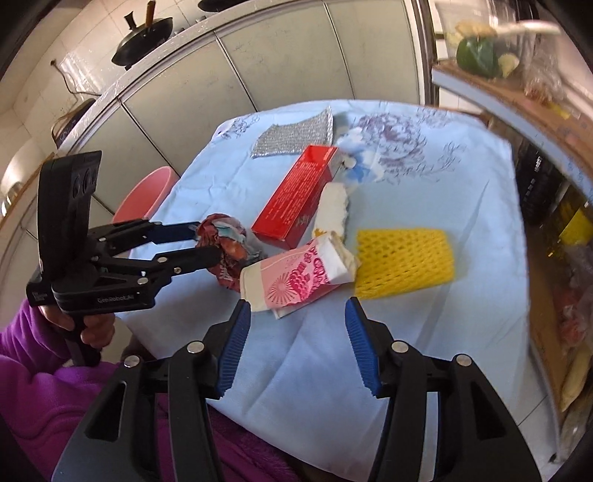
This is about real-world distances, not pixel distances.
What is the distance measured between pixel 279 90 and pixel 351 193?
700 millimetres

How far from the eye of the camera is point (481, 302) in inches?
5.10

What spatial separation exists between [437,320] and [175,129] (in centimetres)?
90.2

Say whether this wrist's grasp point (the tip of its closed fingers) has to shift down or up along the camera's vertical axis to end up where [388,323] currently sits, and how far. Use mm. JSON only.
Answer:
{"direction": "down", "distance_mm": 23}

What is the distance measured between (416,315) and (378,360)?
10.0 cm

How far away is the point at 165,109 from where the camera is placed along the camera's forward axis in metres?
0.60

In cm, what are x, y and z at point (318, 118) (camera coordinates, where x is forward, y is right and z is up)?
(30.3, 3.3, 18.8)

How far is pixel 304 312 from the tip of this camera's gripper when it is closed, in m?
0.06

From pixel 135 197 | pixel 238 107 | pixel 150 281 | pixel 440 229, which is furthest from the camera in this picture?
pixel 238 107

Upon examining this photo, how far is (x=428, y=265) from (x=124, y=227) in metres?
0.27

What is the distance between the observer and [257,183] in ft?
0.98

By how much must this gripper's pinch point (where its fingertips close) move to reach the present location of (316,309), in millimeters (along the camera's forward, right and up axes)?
(50, 15, -16)

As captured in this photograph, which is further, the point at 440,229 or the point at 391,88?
the point at 391,88

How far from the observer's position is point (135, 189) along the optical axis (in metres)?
0.47

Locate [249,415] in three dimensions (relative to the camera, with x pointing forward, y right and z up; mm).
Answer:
(144, -38, -138)

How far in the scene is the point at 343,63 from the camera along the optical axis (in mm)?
667

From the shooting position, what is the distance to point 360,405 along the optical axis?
0.13m

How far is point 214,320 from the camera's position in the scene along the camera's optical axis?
0.20 meters

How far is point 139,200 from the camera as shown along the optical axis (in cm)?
49.3

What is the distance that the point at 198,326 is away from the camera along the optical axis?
207 mm

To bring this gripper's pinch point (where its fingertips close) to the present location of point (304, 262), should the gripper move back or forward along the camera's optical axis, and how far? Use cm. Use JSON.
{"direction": "forward", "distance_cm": 3.6}

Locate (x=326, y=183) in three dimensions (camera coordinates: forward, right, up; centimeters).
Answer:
(24.6, 3.3, 6.8)

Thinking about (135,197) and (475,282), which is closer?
(475,282)

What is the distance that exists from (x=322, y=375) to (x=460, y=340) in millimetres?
108

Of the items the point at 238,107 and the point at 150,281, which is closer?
the point at 150,281

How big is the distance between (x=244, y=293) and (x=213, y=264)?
3.5 cm

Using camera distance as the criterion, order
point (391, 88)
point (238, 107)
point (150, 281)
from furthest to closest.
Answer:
point (391, 88) > point (238, 107) > point (150, 281)
